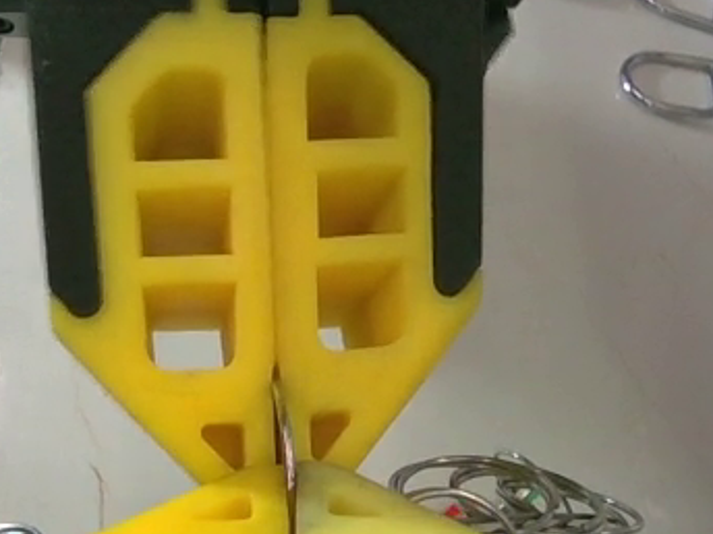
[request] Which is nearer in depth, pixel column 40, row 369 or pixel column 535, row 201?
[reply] Pixel column 40, row 369
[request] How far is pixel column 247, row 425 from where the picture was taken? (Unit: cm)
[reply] 9.4 cm
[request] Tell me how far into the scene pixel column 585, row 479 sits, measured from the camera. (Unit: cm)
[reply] 28.7 cm
